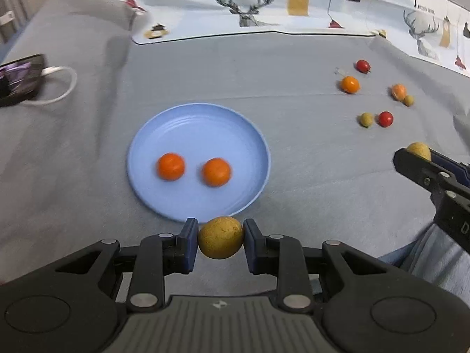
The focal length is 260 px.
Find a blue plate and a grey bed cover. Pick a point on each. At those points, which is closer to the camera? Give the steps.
Blue plate: at (250, 141), depth ≈ 39.1 cm
Grey bed cover: at (229, 67), depth ≈ 50.8 cm
Comparison: 39.1 < 50.8
Closer to the camera: blue plate
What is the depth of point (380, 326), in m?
0.044
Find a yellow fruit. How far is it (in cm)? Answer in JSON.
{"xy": [419, 148], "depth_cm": 16.1}
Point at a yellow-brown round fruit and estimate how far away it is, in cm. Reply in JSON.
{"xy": [220, 238], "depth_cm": 12.9}
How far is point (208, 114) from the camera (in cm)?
41.4
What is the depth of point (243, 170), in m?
0.372
